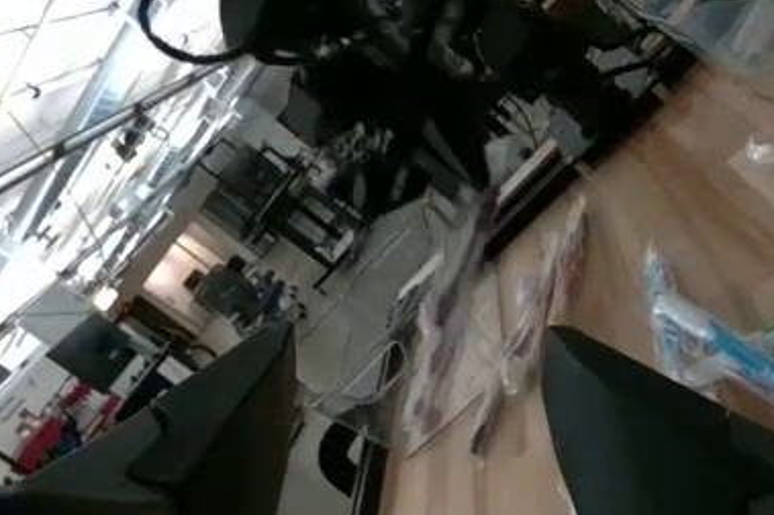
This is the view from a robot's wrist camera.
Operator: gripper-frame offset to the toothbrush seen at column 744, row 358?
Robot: 18.3 centimeters to the right / 11.9 centimeters down / 20.8 centimeters forward
